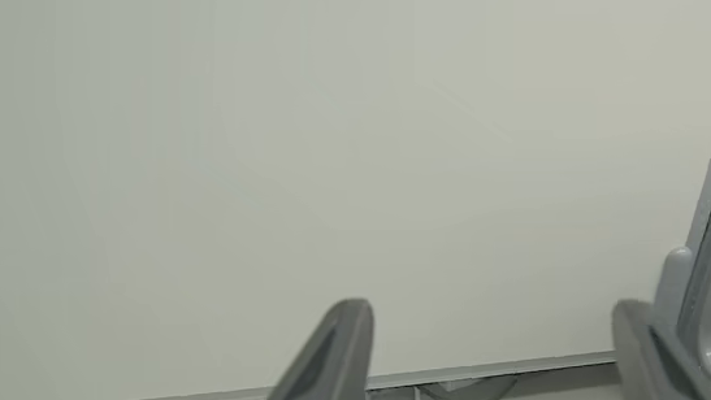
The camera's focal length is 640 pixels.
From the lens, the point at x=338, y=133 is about 65.4 centimeters away.
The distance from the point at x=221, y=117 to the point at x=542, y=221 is 35.6 centimeters.
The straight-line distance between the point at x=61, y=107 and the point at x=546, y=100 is 44.6 centimeters.
